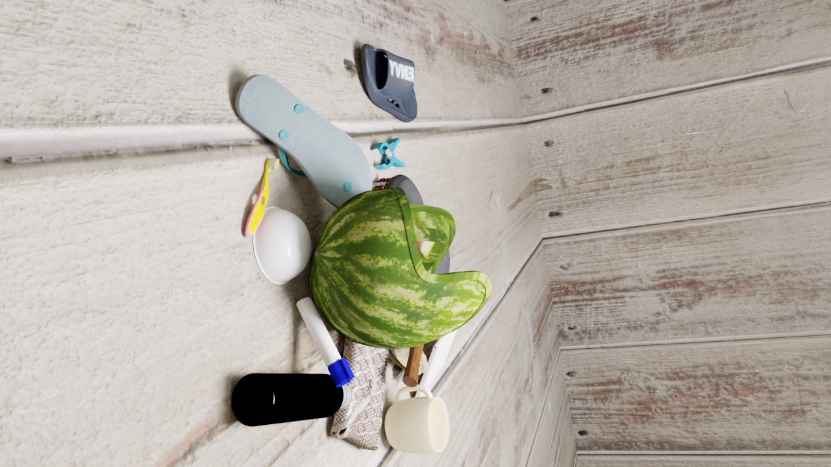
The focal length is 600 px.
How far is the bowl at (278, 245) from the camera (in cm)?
82.8
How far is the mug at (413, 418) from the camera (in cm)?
107.3
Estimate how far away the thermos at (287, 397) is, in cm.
79.9
